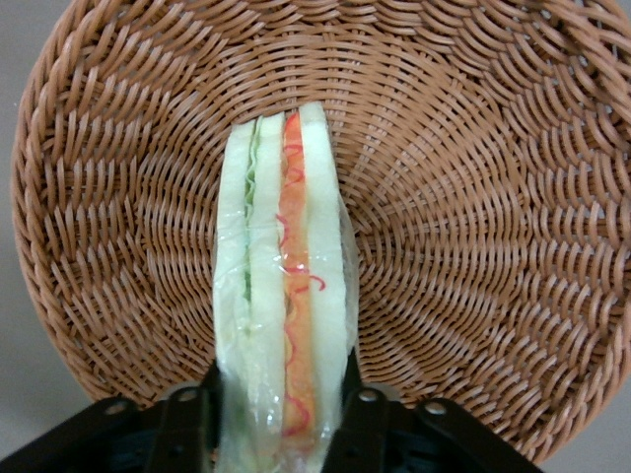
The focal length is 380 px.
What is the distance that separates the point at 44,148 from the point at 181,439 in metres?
0.150

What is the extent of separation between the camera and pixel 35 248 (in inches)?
7.17

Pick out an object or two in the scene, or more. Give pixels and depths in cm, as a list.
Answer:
- sandwich (284,325): 13.2 cm

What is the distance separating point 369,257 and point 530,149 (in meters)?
0.096

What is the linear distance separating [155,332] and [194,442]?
156 millimetres

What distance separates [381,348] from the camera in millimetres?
225

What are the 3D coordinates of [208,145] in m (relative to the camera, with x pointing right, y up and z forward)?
(-0.058, 0.051, 0.201)

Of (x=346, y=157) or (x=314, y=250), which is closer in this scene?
(x=314, y=250)

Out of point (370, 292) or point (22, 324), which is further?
point (22, 324)

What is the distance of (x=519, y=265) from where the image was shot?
0.672 feet

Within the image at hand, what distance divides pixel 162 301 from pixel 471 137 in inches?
7.73

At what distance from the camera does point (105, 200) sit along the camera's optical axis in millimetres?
202

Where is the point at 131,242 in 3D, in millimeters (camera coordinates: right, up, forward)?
(-107, -1, 219)

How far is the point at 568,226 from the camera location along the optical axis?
0.588 feet

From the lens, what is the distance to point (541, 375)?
18.9cm

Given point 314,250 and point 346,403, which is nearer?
point 346,403

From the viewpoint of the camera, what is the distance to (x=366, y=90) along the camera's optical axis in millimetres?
188

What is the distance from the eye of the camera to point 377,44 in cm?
18.1
